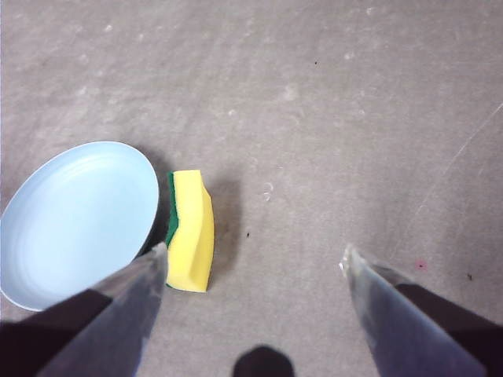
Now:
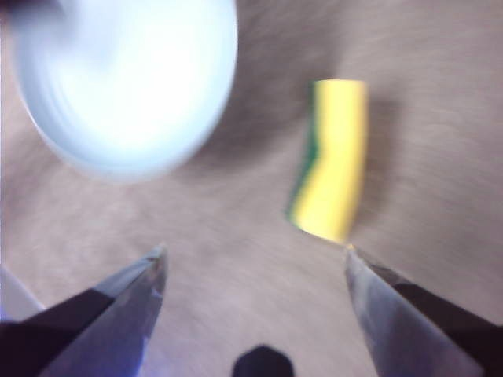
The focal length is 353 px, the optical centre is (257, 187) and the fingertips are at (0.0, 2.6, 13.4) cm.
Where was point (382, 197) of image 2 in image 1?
[233, 251]
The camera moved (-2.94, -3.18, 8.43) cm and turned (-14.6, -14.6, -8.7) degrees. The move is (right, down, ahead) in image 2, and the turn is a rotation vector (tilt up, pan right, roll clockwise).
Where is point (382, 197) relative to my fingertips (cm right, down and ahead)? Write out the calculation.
Same point in image 1: (233, 251)
Lens distortion: small
Without the rotation = (233, 251) rotated by (14.6, 14.6, 8.7) degrees = (321, 163)
Parallax in x = 321 − 382 = -61 px
Pixels from centre = 321 − 257 = 64 px
Depth = (focal length × move right − pixels from centre × move ahead) / parallax = (353 × (-2.94) − 64 × 8.43) / (-61) = (-1037.82 − 539.52) / (-61) = -1577.34 / (-61) = 25.9 cm
Right of the camera = (x − centre x) × depth / focal length = (382 − 257) × 25.9 / 353 = 9.2 cm
Down from the camera = (y − centre y) × depth / focal length = (197 − 187) × 25.9 / 353 = 0.7 cm
From the fingertips = (right, down, depth) − fingertips = (9.2, 0.7, 25.9) − (0.0, 2.6, 13.4) = (9.2, -1.9, 12.5) cm
Between the fingers? no
